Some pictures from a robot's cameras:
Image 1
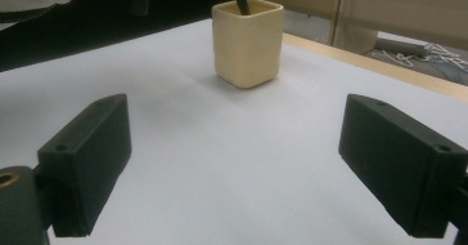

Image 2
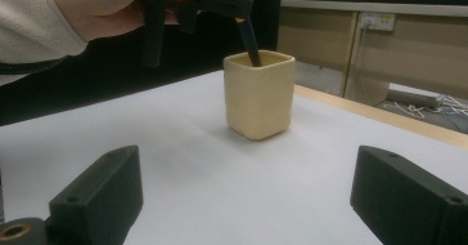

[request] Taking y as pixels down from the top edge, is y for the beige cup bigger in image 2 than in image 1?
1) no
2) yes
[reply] 2)
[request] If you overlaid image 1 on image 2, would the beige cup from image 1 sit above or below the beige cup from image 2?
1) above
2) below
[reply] 1)
